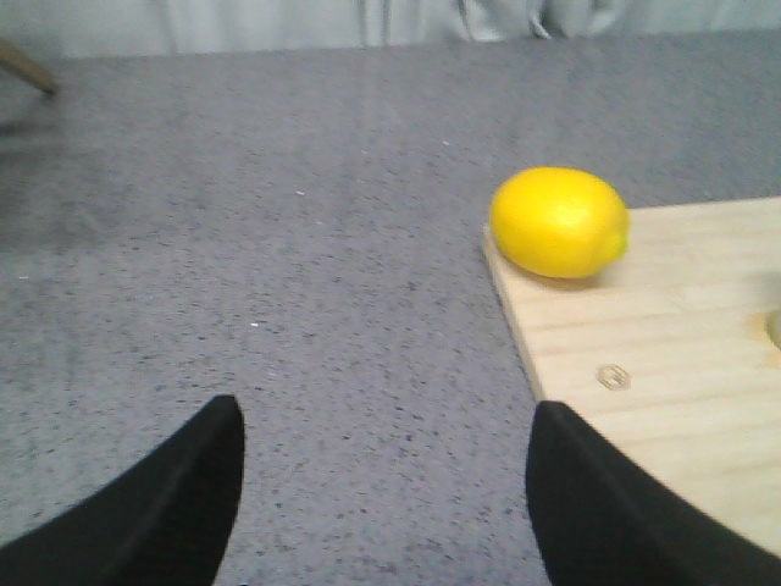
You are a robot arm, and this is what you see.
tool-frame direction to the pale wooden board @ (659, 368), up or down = down
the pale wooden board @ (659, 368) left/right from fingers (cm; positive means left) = -15
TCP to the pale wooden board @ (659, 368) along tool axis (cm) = 19
